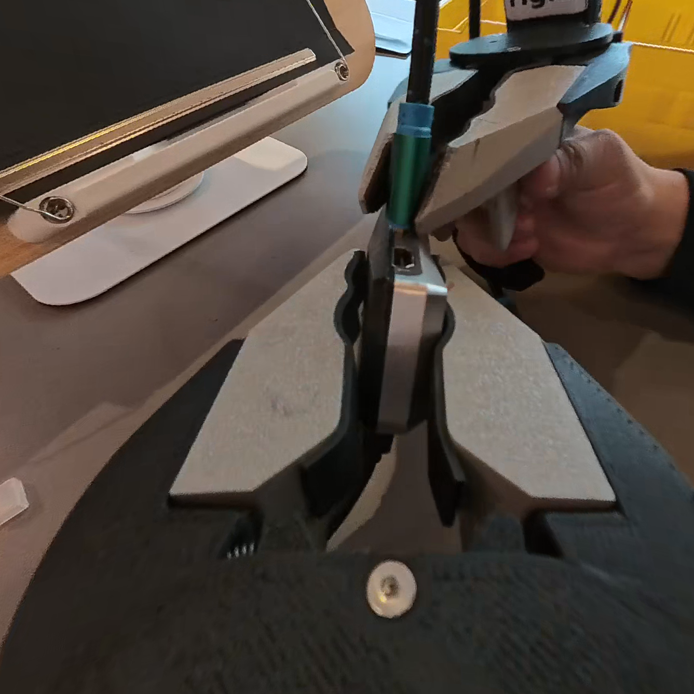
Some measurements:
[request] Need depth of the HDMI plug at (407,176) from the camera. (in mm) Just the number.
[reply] 114
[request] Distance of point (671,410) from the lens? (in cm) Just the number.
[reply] 20.4
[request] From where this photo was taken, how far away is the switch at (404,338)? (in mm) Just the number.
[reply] 94
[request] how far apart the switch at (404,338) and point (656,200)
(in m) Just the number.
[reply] 0.199
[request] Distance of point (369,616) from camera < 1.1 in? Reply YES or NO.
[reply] NO
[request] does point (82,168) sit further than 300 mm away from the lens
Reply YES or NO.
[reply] NO
